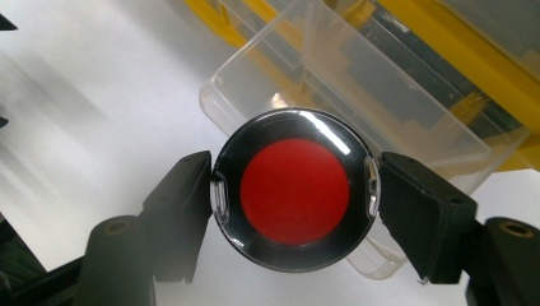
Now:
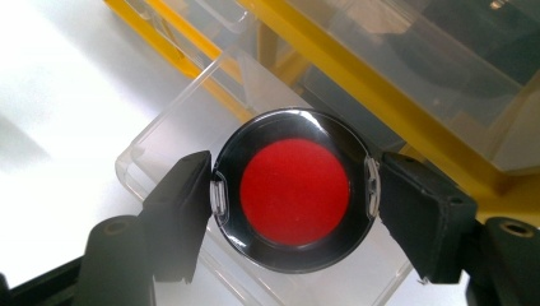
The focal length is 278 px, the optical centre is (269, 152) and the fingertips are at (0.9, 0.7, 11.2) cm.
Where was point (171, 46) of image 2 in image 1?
[217, 12]
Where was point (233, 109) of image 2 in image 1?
[275, 77]
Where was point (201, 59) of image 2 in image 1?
[254, 21]
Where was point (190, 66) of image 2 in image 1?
[235, 34]
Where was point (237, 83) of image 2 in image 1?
[289, 46]
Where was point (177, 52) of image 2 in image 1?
[223, 19]
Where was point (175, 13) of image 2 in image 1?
out of view
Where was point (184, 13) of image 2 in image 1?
out of view
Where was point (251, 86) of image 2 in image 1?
[308, 44]
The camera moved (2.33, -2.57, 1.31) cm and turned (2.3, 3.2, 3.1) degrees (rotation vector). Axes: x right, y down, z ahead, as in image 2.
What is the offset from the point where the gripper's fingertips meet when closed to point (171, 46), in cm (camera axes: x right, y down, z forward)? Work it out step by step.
Same point in image 1: (217, 12)
Lens distortion: small
Corrected for the turn = (217, 12) rotated by (-2.3, -3.2, -3.1) degrees = (195, 27)
Parallax in x = 195 - 171 = 24 px
Pixels from centre = 195 - 269 = -74 px
Depth = (focal length * move right - pixels from centre * move ahead) / parallax = (278 * 2.33 - (-74) * 1.31) / 24 = (647.74 - (-96.94)) / 24 = 744.68 / 24 = 31.0 cm
Right of the camera = (x - centre x) * depth / focal length = (171 - 269) * 31.0 / 278 = -10.9 cm
Down from the camera = (y - centre y) * depth / focal length = (46 - 152) * 31.0 / 278 = -11.8 cm
From the fingertips = (right, down, depth) - fingertips = (-10.9, -11.8, 31.0) - (0.9, 0.7, 11.2) = (-11.8, -12.5, 19.8) cm
If I closed now, would that point be between the fingertips? no
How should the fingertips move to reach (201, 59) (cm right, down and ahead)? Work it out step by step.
Same point in image 1: (254, 21)
Lens distortion: small
Corrected for the turn = (254, 21) rotated by (-2.3, -3.2, -3.1) degrees = (232, 35)
Parallax in x = 232 - 201 = 31 px
Pixels from centre = 232 - 269 = -37 px
Depth = (focal length * move right - pixels from centre * move ahead) / parallax = (278 * 2.33 - (-37) * 1.31) / 31 = (647.74 - (-48.47)) / 31 = 696.21 / 31 = 22.5 cm
Right of the camera = (x - centre x) * depth / focal length = (201 - 269) * 22.5 / 278 = -5.5 cm
Down from the camera = (y - centre y) * depth / focal length = (59 - 152) * 22.5 / 278 = -7.5 cm
From the fingertips = (right, down, depth) - fingertips = (-5.5, -7.5, 22.5) - (0.9, 0.7, 11.2) = (-6.4, -8.2, 11.3) cm
If I closed now, would that point be between the fingertips? no
